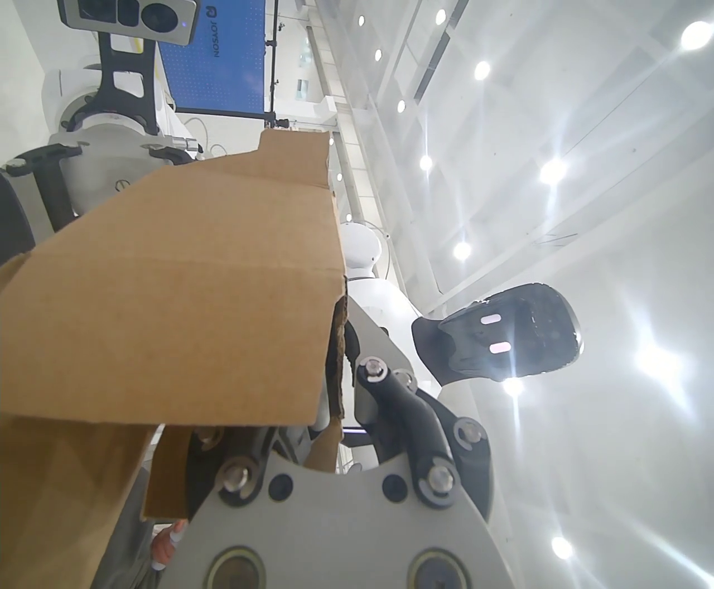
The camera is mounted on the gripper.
- What distance is point (x=449, y=376) from the camera at?
- roughly 0.52 m
- How far are point (x=449, y=376) and point (x=605, y=336) from each other?
- roughly 3.47 m
- Guess how far point (x=605, y=336) is from the lens.
- roughly 2.73 m
- is the camera less than 10 m away from point (x=400, y=35)
(yes/no)
- yes
- What's the length of the vector from point (x=484, y=510) to point (x=631, y=228)?
- roughly 3.84 m
- Estimate the camera's range to point (x=508, y=121).
- roughly 3.52 m
- what's the real distance point (x=400, y=35) to point (x=508, y=121)
- roughly 2.81 m
